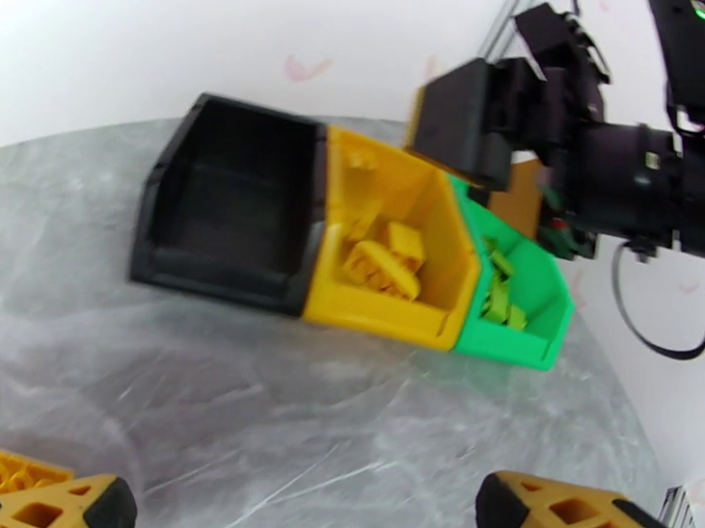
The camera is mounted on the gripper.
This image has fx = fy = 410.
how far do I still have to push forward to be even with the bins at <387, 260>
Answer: 241 millimetres.
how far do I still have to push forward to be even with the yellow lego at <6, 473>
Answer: 38 millimetres.
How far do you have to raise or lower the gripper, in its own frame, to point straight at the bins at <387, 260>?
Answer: Down 33 millimetres.
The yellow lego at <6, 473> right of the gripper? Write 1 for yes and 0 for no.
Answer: 0
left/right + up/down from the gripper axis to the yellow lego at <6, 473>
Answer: Left 167 millimetres, then down 70 millimetres.
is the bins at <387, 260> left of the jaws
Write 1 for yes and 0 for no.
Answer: 0
